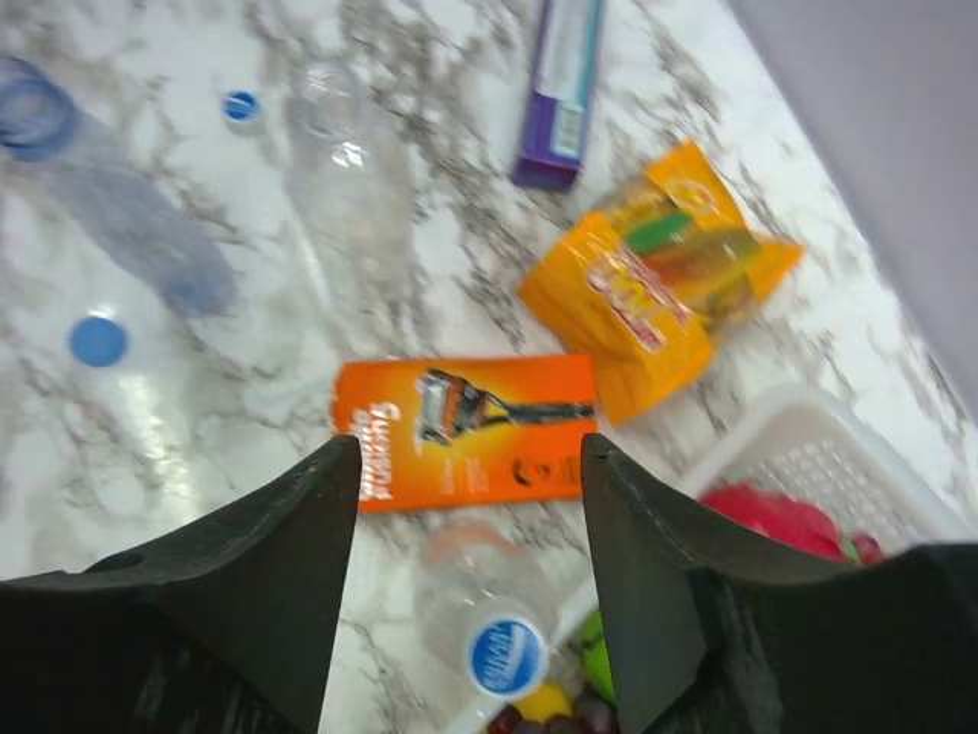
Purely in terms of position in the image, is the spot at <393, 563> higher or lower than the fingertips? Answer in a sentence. In the image, the spot at <393, 563> appears lower than the fingertips.
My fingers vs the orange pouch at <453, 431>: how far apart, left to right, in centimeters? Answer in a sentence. The lateral move that lines the hand up with the orange pouch at <453, 431> is 2.0 centimeters left.
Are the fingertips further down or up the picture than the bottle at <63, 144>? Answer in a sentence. The fingertips are further down in the picture.
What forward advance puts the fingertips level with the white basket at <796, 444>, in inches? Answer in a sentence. Along where the gripper points, the separation between its tips and the white basket at <796, 444> is 5.1 inches.
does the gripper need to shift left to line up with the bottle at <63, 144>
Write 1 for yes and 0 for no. 1
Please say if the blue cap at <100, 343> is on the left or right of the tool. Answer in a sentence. To reach the blue cap at <100, 343>, the hand has to go left.
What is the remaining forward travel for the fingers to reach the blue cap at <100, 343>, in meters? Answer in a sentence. The blue cap at <100, 343> lies ahead of the gripper tips, along the gripper axis, by 0.194 meters.
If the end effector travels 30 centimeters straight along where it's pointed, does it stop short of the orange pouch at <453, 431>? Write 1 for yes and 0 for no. 0
